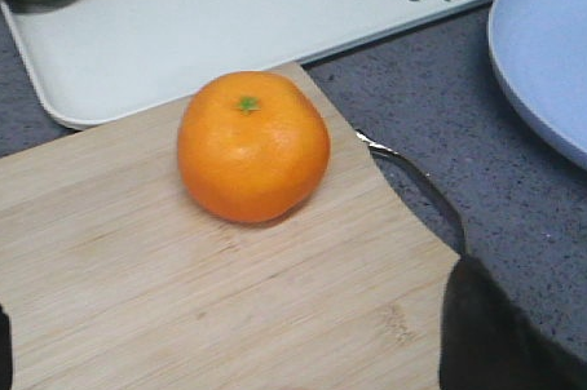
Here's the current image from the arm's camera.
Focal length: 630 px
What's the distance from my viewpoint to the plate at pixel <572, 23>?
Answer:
429 mm
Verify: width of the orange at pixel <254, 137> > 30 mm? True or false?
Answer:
true
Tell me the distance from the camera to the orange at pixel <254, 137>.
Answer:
283 mm
